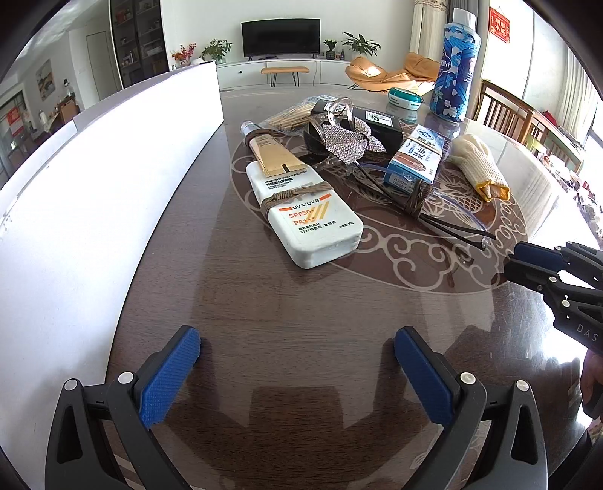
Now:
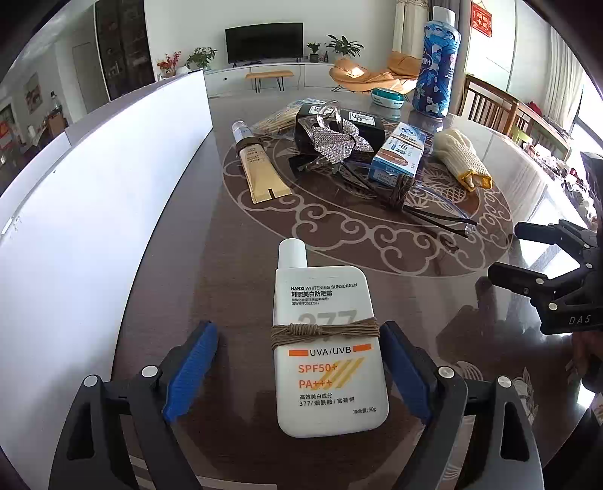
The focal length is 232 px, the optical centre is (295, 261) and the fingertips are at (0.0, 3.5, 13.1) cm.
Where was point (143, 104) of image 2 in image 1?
[151, 94]
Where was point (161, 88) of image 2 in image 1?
[171, 78]
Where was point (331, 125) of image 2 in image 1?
[342, 123]
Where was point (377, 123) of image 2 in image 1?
[395, 124]
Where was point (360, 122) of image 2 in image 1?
[376, 122]
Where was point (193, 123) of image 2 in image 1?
[203, 116]
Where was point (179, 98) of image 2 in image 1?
[189, 88]
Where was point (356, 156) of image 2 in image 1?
[369, 157]
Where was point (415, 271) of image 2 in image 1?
[428, 287]
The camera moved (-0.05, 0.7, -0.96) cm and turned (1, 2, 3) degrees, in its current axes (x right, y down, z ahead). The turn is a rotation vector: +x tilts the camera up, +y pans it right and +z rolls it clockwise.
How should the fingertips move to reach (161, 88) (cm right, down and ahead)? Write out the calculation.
Match in image 1: (171, 78)
Lens distortion: too large to triangulate
Depth ≈ 15.3 cm
Right of the camera ≈ -13.3 cm
Down from the camera ≈ -17.1 cm
Offset = (right, down, depth) − fingertips = (-13.3, -17.1, 15.3) − (0.0, 3.5, 13.1) = (-13.3, -20.6, 2.2) cm
Would closing now pinch that exact spot? no
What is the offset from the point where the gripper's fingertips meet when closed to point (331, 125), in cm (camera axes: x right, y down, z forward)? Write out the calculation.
Match in image 1: (342, 123)
Lens distortion: too large to triangulate
Depth ≈ 19.0 cm
Right of the camera ≈ 3.4 cm
Down from the camera ≈ -12.8 cm
Offset = (right, down, depth) − fingertips = (3.4, -12.8, 19.0) − (0.0, 3.5, 13.1) = (3.4, -16.3, 5.9) cm
Would closing now pinch that exact spot? no
